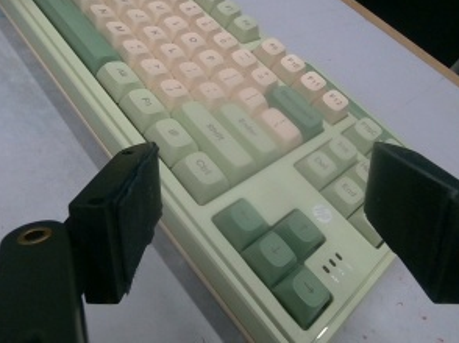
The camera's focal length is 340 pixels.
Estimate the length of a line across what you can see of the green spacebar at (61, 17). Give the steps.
Real span ≈ 1.8 cm
Endpoints: (54, 24), (76, 5)
Apparent span = √((76 - 54)² + (24 - 5)²) = 29 px
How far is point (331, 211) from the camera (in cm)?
16.8
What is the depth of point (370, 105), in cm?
29.9
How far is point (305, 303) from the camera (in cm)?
12.8
